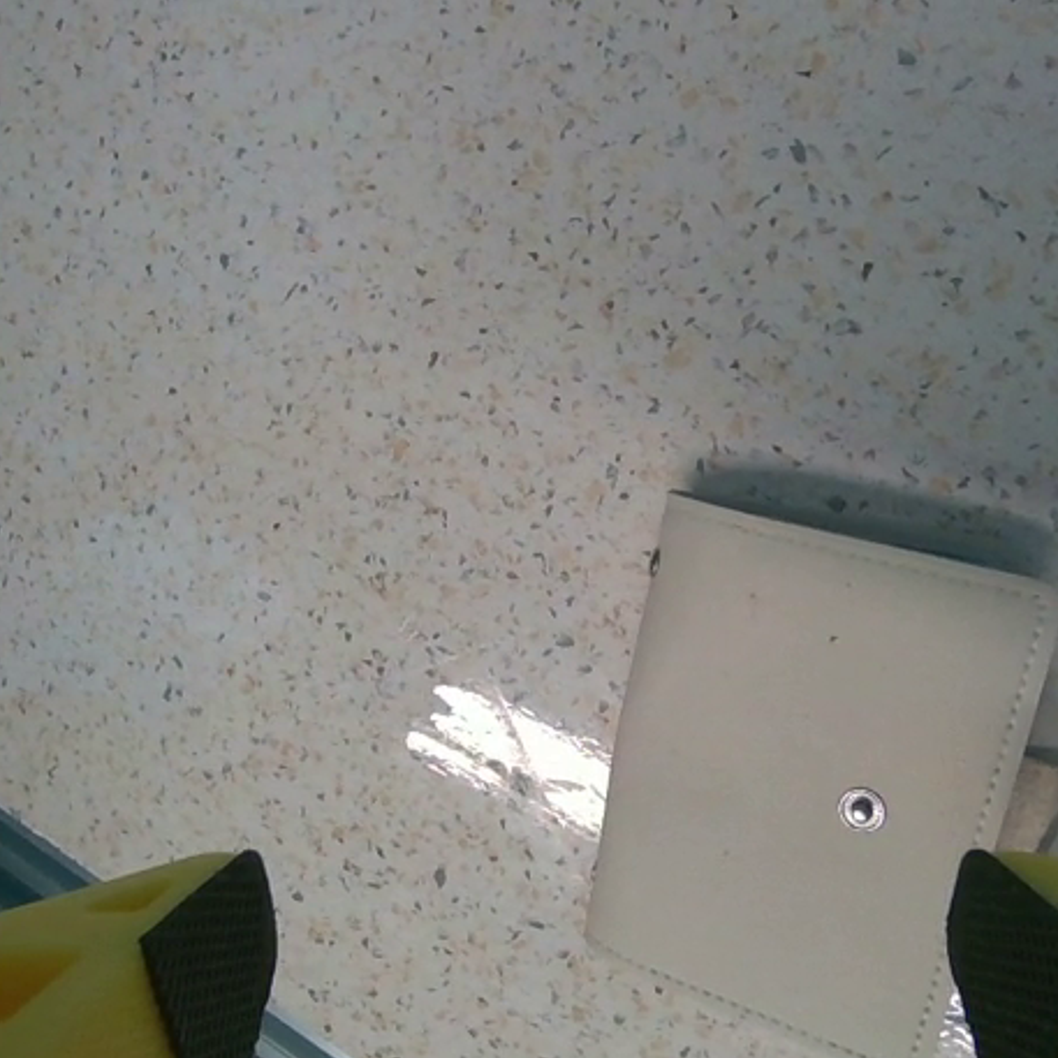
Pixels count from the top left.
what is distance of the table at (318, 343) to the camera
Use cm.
24

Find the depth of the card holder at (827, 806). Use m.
0.18

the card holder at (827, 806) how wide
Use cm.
8

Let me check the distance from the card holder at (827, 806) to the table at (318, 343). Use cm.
17

